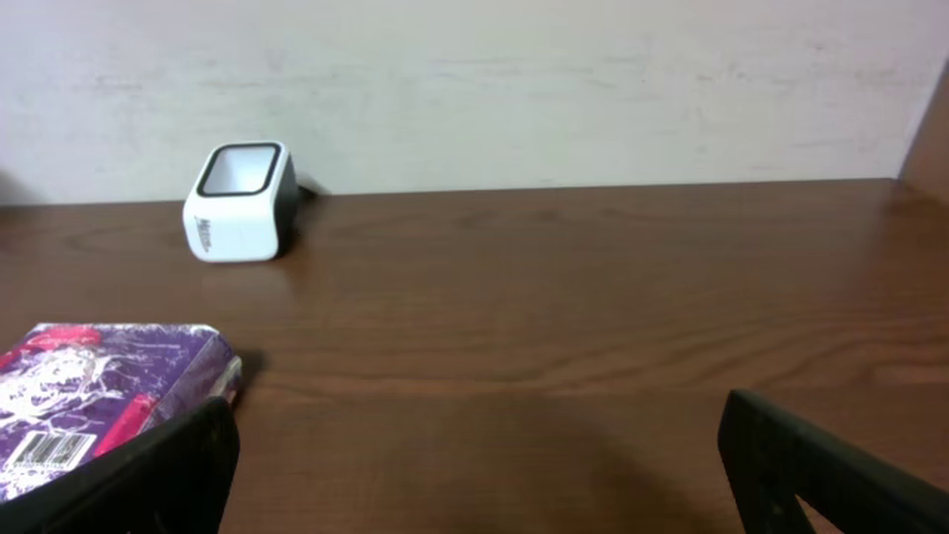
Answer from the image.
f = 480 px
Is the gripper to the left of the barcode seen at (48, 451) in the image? no
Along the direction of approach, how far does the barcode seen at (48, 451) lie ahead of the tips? ~3.7 inches
